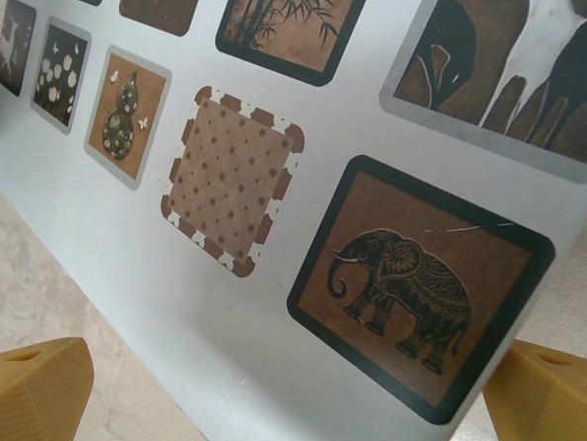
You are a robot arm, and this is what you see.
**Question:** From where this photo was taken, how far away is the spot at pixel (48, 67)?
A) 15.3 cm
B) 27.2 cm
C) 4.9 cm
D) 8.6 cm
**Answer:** A) 15.3 cm

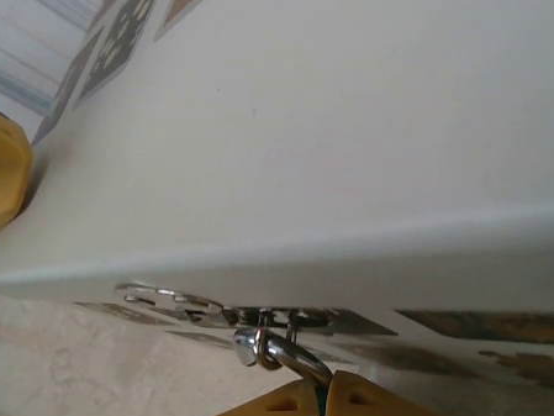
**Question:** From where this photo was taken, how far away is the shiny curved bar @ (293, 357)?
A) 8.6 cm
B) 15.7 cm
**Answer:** A) 8.6 cm

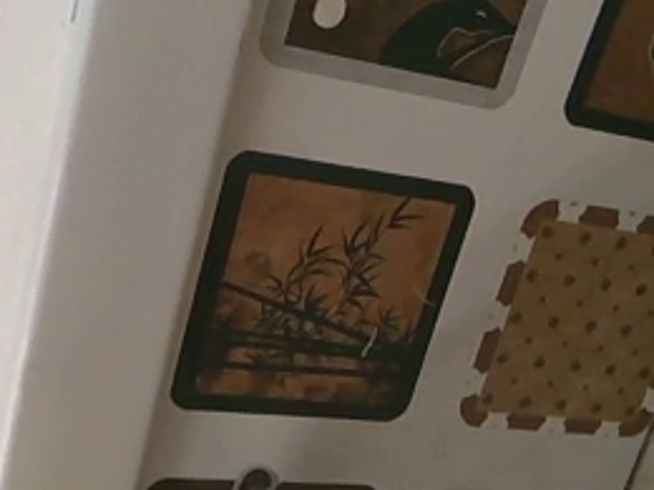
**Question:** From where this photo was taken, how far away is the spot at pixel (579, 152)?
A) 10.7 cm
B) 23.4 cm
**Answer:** A) 10.7 cm

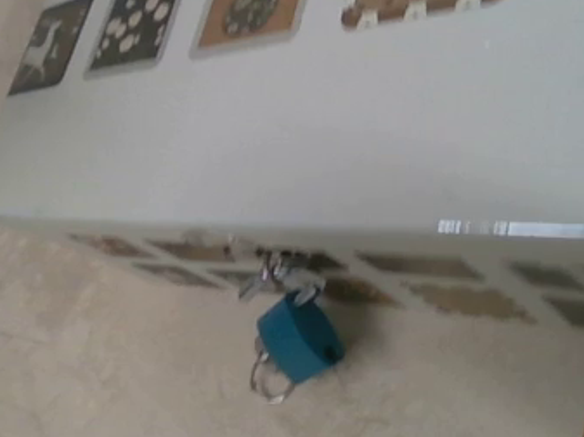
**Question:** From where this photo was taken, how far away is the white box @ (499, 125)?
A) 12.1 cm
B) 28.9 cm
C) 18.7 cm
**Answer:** A) 12.1 cm

